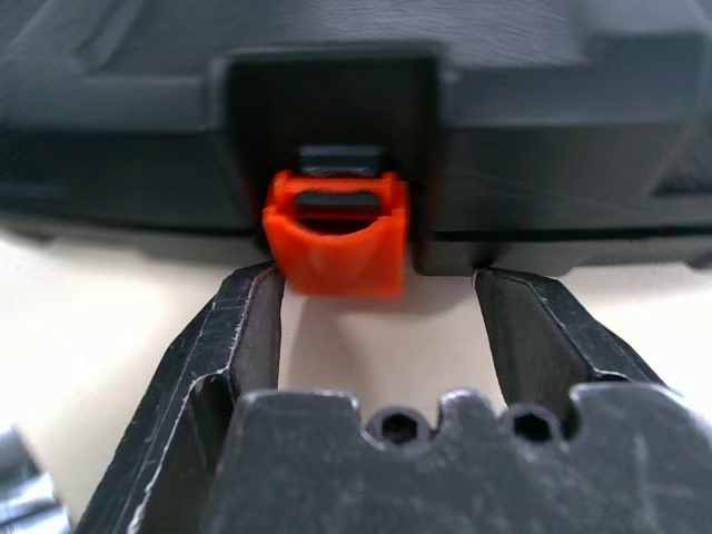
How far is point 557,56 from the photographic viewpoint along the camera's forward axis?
61 millimetres

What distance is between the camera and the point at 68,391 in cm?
11.6

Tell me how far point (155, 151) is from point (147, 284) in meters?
0.07

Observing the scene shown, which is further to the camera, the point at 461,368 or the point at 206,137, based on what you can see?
the point at 461,368

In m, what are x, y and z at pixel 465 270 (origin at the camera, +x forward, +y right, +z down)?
(0.105, 0.027, 0.001)

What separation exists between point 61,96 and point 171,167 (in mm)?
20

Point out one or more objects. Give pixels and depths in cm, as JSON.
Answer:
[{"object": "orange latch", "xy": [334, 246], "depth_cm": 8.0}]

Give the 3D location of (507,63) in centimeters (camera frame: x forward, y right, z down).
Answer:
(6.2, 2.2, -2.8)

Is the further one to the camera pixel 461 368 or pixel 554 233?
pixel 461 368

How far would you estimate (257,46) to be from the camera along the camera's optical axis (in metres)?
0.07

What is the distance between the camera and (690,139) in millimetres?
63

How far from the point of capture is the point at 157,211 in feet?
0.28

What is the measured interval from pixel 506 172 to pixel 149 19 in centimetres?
6.5

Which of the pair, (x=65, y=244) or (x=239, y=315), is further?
(x=65, y=244)

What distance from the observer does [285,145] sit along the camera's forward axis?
0.260ft

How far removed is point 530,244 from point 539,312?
0.01 m

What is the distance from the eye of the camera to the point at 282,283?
0.11 metres

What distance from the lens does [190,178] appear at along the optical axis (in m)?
0.08
